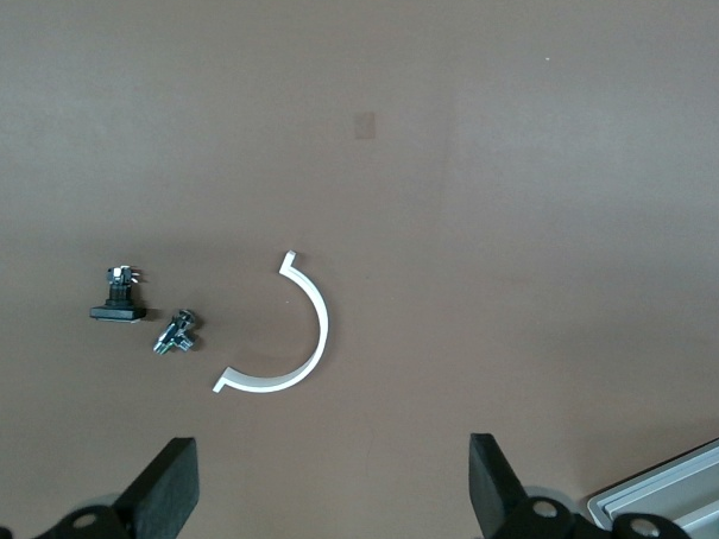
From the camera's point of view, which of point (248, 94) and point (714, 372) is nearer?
point (248, 94)

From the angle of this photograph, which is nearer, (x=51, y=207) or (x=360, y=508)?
(x=51, y=207)

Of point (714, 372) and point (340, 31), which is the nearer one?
point (340, 31)

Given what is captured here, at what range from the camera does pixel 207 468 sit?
23.30 inches

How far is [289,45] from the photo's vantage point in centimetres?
50.2

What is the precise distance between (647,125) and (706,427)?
0.392 metres

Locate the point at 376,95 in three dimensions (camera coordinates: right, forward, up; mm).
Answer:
(19, 511, 194)

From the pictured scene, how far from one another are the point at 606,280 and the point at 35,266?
681 millimetres

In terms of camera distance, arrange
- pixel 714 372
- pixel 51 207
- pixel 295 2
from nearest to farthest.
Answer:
1. pixel 295 2
2. pixel 51 207
3. pixel 714 372

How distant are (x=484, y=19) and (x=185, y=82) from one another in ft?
1.096

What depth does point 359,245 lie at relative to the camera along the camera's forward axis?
0.541 meters

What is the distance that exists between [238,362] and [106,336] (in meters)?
0.162

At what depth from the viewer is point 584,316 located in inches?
21.91

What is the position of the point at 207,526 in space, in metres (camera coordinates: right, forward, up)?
(-0.202, 0.607, -0.342)

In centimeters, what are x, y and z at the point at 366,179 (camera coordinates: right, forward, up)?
(0.8, 52.7, 10.3)

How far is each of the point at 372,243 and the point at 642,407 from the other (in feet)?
1.324

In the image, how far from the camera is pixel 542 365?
567 millimetres

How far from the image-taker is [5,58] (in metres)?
0.505

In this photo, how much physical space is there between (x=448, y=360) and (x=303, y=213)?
25.1cm

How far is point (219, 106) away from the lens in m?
0.513

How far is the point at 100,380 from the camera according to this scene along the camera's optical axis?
0.569m

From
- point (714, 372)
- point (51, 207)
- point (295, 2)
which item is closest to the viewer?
point (295, 2)

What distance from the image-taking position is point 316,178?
527 mm
